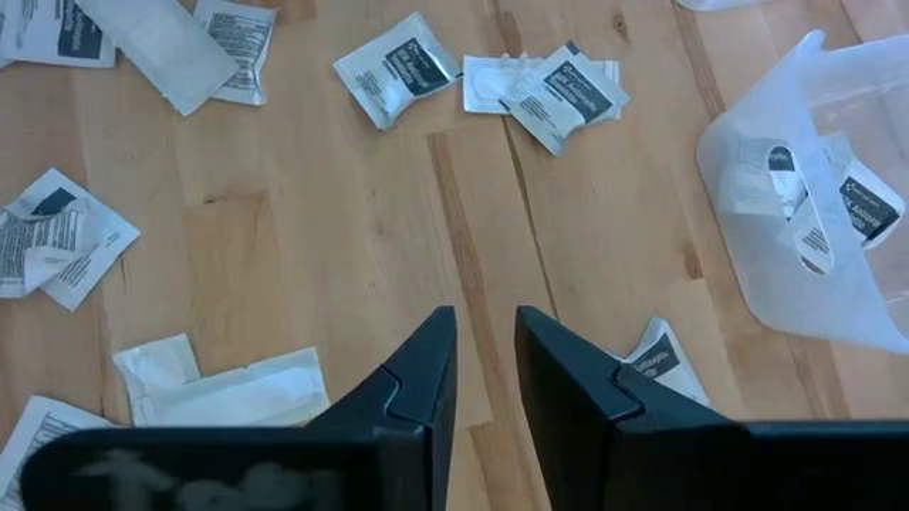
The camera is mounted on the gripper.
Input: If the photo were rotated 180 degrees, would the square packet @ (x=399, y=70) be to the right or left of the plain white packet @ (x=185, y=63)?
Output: Left.
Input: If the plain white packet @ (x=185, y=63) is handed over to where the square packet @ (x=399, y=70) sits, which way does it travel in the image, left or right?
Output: Right.
